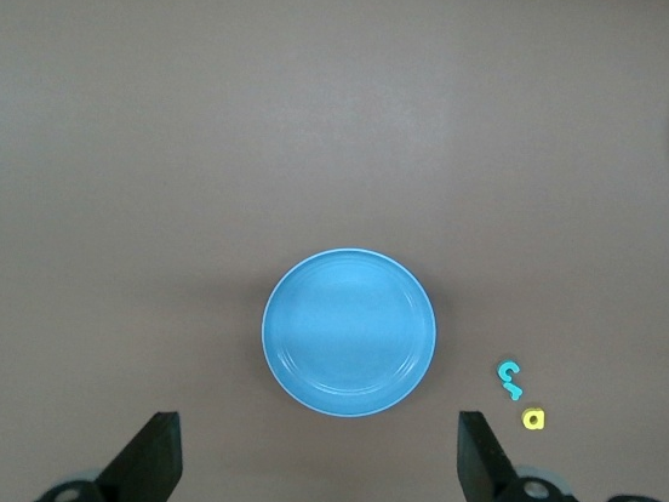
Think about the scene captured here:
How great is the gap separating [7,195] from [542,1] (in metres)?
0.650

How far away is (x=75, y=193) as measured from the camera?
0.554 metres

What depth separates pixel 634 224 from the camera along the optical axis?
0.534 meters

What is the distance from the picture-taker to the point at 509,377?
1.836 ft

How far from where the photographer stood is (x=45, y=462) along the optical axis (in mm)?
602

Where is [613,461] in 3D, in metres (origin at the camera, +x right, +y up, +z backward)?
(0.350, -0.263, -0.574)

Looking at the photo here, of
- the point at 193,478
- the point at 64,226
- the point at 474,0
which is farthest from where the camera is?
the point at 193,478

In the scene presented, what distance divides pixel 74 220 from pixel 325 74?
1.109 feet

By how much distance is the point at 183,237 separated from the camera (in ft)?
1.824

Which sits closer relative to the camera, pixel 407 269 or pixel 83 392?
pixel 407 269

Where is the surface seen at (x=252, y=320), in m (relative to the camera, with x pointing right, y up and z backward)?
(-0.097, -0.083, -0.566)

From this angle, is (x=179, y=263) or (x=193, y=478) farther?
(x=193, y=478)

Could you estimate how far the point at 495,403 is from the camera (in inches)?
22.40

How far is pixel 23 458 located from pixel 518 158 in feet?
2.321

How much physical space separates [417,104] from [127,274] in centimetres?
39.2

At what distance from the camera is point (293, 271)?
0.532 m

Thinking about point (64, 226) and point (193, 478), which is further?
point (193, 478)

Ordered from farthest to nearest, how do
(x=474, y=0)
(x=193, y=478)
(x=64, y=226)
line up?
(x=193, y=478), (x=64, y=226), (x=474, y=0)

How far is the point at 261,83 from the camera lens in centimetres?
52.9

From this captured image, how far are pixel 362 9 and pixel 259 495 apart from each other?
0.596m

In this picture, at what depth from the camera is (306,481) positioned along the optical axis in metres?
0.592

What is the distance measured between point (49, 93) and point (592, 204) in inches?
25.08

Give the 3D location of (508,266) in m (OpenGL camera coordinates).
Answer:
(0.205, -0.018, -0.546)
